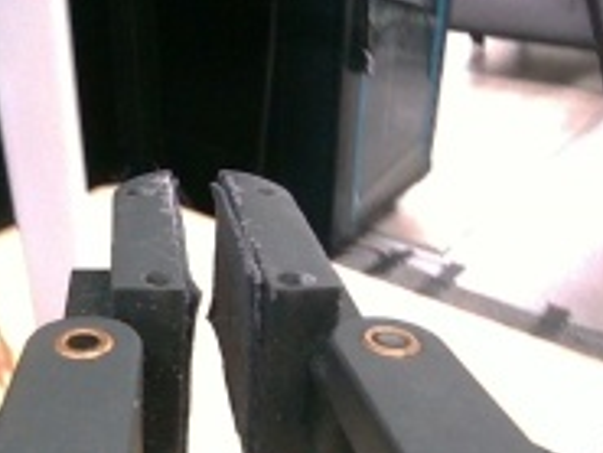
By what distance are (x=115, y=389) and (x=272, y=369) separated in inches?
0.86

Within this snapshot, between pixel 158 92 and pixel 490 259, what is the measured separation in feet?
3.217

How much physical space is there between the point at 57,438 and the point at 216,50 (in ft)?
4.843

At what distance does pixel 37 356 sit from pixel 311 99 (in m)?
1.556

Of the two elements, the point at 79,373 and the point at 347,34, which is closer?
the point at 79,373

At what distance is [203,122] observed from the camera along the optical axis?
1.558 meters

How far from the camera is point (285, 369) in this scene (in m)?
0.080

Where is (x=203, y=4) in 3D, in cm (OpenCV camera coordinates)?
(-20.0, -45.3, 142.9)

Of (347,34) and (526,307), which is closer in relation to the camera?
(347,34)

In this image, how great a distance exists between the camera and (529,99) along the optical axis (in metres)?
3.130

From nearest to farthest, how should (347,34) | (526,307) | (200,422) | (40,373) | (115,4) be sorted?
(40,373), (200,422), (115,4), (347,34), (526,307)

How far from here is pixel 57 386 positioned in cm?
6.1

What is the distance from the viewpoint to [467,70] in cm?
351.5

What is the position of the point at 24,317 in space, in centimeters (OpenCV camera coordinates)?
(-20.8, 7.0, 50.9)

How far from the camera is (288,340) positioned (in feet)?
0.257

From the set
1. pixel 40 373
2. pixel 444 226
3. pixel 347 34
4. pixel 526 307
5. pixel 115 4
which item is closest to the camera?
pixel 40 373

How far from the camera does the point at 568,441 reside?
0.444 meters

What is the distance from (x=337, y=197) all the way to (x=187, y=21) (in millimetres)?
545

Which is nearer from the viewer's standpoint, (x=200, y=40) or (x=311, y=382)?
(x=311, y=382)

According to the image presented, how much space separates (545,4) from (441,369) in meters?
3.283

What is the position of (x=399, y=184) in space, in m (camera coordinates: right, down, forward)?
(0.274, -0.125, 2.181)

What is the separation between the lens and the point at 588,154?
2.595 meters

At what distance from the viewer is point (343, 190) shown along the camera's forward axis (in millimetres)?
1753
